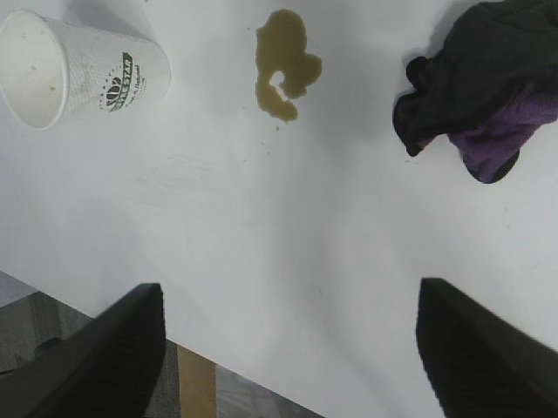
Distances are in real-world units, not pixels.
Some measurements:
point (527, 272) → point (131, 207) length = 0.369 m.
point (17, 151) camera range = 0.552 m.
point (527, 272) or point (261, 314) farther away = Point (261, 314).
point (500, 97) camera distance = 0.246 m.
point (404, 330) z-depth = 0.352 m.
distance between point (474, 210) and point (17, 151) = 0.520 m.
point (474, 210) z-depth = 0.306 m.
camera-to-point (131, 207) distance = 0.475 m.
